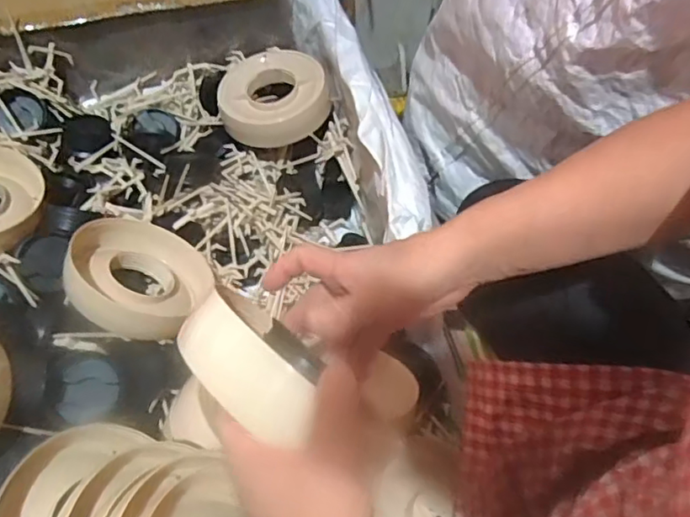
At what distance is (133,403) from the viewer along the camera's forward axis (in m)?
0.579

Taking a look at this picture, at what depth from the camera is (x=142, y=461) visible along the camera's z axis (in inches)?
18.50

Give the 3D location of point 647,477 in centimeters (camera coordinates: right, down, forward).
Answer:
(19.2, 13.9, 38.3)

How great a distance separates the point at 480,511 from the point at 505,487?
36 mm

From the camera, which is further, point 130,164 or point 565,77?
point 130,164

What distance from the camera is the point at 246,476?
29.1 cm

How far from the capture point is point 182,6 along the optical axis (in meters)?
0.840

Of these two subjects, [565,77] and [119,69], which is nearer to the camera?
[565,77]

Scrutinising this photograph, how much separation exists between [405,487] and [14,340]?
15.51 inches

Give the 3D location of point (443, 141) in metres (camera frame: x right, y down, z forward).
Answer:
(0.120, -0.145, 0.721)

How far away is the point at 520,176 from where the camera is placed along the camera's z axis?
63.9 cm

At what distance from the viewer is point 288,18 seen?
952 mm

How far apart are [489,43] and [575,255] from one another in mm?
286

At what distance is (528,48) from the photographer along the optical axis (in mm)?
510

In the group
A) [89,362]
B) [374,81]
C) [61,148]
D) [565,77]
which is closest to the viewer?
[565,77]

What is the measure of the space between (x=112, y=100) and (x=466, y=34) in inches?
23.17

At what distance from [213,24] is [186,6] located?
0.257ft

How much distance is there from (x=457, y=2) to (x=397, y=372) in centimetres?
39.2

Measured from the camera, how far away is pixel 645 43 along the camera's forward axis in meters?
0.420

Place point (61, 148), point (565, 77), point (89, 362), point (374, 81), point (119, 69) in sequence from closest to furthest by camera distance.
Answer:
point (565, 77), point (89, 362), point (374, 81), point (61, 148), point (119, 69)

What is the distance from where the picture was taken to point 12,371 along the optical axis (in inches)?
20.42

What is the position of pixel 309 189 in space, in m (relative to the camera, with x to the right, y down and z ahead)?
(-0.049, -0.094, 0.784)

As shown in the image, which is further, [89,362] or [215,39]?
[215,39]
